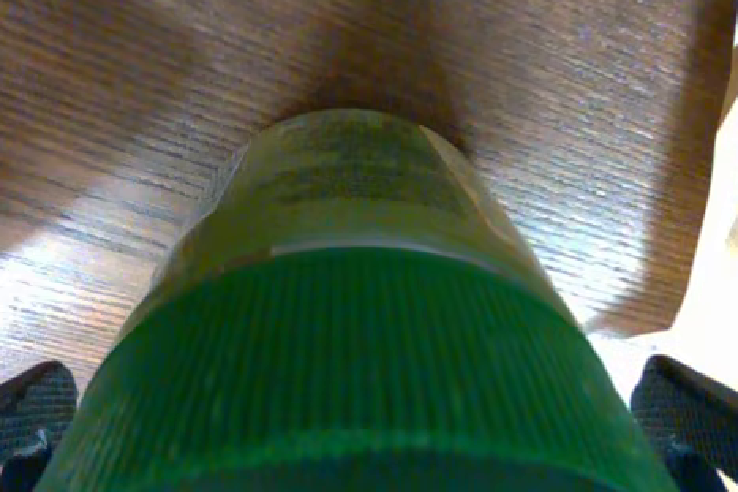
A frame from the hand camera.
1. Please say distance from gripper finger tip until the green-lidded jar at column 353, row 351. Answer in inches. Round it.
2 in
